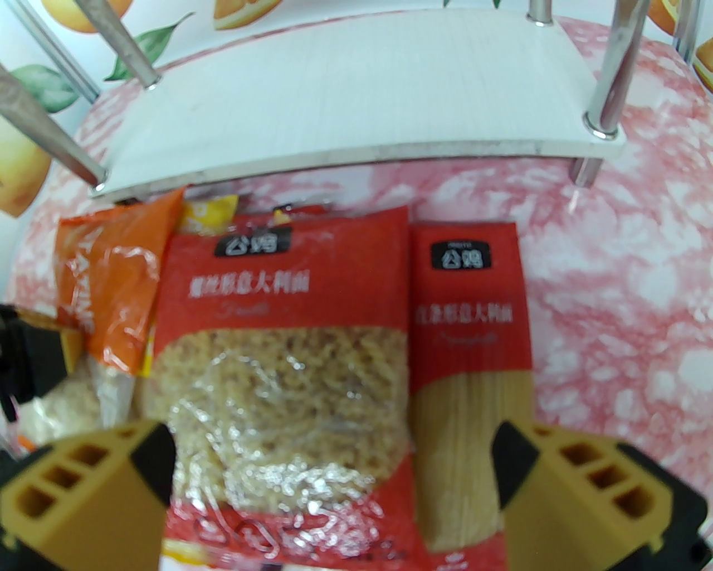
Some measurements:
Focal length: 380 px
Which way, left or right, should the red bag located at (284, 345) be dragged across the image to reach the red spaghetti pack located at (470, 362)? right
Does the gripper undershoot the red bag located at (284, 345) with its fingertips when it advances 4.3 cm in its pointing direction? yes
